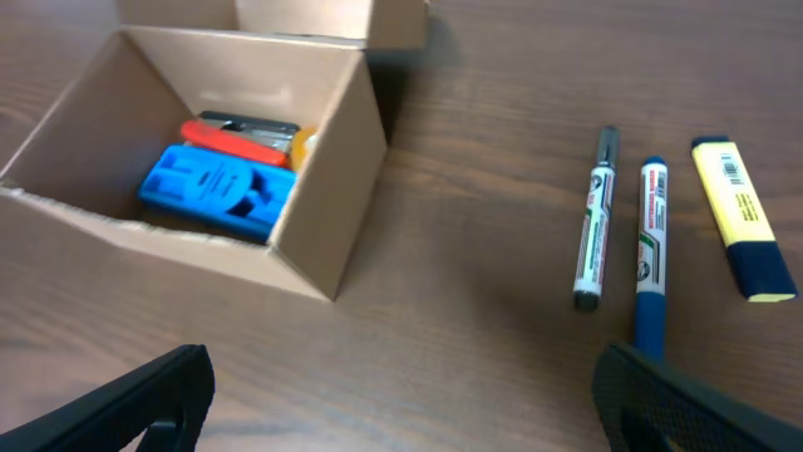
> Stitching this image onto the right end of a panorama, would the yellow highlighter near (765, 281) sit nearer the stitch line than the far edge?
no
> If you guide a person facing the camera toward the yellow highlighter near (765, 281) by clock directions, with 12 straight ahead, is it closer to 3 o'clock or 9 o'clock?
9 o'clock
